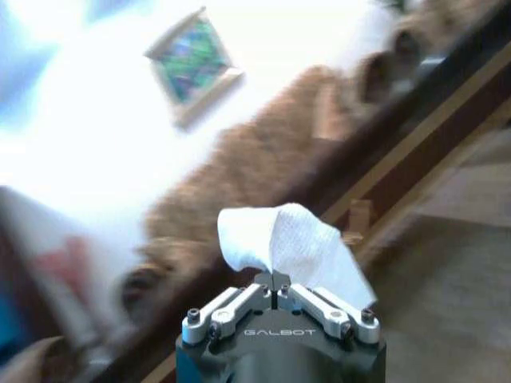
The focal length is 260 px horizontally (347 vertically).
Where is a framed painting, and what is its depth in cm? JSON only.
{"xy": [194, 68], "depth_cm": 265.1}
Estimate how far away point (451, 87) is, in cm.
63.3
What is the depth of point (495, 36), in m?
0.636
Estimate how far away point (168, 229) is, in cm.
233.2
